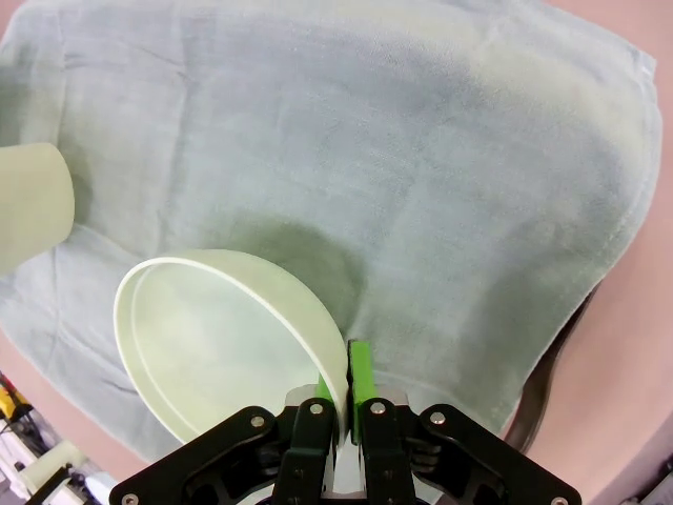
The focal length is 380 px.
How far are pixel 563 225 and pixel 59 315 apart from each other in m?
0.330

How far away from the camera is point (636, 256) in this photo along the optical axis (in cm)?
13.9

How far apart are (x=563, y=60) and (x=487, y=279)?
9.8cm

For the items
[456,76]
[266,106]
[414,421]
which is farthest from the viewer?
[266,106]

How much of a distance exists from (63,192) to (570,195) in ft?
0.859

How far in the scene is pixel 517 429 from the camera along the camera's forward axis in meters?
0.147

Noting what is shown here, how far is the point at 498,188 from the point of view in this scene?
0.449 feet

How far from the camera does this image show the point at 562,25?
0.118 m

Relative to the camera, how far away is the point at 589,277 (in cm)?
12.6

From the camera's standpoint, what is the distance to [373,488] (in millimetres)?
73

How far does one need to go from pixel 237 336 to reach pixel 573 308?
0.141m

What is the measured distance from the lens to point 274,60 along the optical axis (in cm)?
14.2

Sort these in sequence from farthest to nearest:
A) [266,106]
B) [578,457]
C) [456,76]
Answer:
1. [578,457]
2. [266,106]
3. [456,76]

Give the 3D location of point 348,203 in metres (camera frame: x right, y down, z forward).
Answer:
(0.003, -0.024, 0.161)

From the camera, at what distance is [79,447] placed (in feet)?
1.085

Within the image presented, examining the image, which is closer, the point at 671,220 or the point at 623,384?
the point at 671,220

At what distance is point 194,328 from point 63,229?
0.406 feet

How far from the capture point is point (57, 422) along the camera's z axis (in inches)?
13.00

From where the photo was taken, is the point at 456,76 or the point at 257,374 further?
the point at 257,374

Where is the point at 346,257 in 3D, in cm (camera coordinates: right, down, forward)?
(0.2, -0.2, 16.8)

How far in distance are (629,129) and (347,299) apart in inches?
5.77

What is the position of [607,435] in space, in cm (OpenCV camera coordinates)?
(15.4, 10.1, 16.6)
